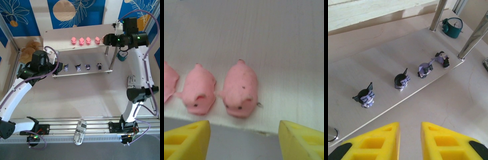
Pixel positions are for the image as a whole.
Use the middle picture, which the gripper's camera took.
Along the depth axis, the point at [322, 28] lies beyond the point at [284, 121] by 1.6 inches.
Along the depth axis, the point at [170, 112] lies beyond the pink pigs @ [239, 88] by 1.8 inches.
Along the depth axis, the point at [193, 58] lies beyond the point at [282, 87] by 2.0 inches.
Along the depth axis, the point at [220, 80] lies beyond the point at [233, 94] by 1.6 inches.
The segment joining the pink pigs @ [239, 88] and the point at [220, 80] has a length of 1.8 inches.
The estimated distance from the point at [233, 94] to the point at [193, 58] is 3.8 inches.
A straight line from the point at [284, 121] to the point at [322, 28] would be 4.0 inches long.
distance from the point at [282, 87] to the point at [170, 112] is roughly 5.1 inches
